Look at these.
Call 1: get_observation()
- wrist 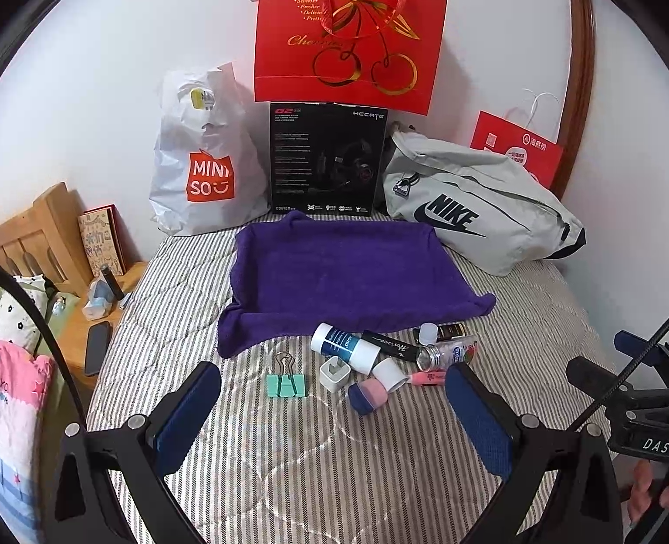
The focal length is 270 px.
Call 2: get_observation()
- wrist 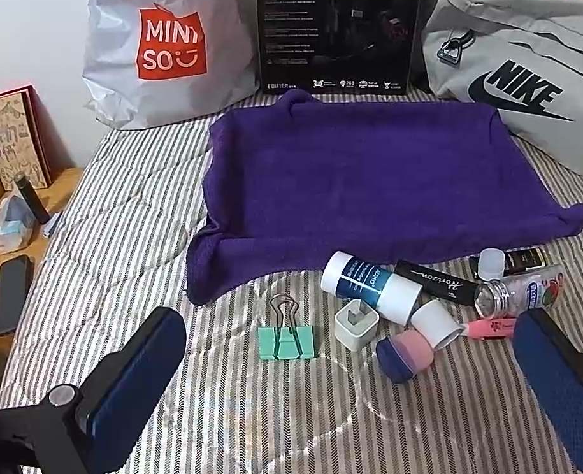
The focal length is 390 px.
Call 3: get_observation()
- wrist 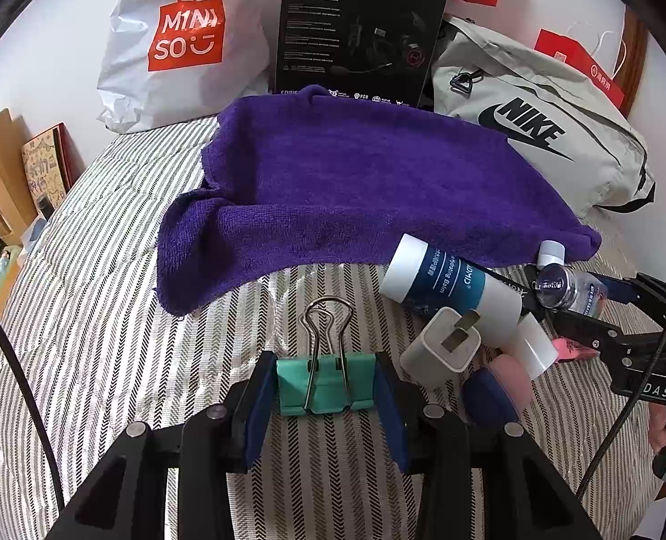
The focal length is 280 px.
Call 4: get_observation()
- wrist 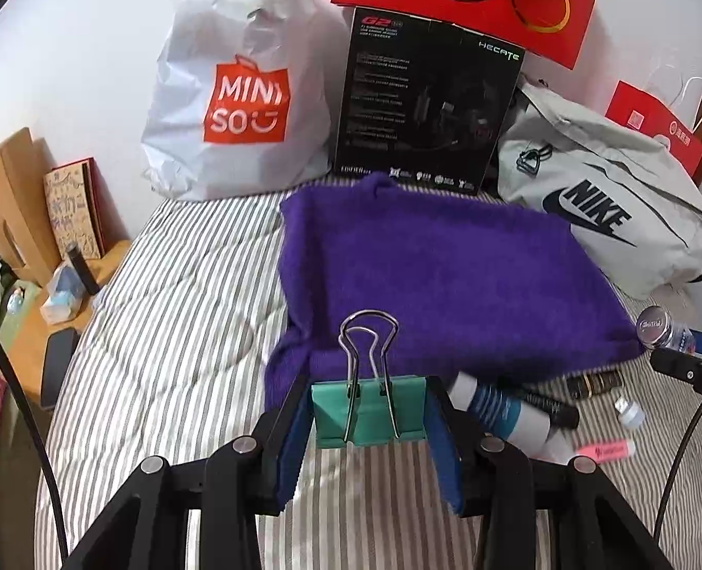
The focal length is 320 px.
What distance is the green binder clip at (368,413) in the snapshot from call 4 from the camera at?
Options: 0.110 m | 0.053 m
0.110 m
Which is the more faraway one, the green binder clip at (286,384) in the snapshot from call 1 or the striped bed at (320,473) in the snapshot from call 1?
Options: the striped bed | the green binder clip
the green binder clip
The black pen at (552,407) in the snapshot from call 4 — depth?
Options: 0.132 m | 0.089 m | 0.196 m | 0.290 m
0.196 m
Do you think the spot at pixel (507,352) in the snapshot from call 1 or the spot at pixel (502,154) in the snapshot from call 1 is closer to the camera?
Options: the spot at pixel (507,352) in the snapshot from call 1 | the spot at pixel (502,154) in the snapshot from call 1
the spot at pixel (507,352) in the snapshot from call 1
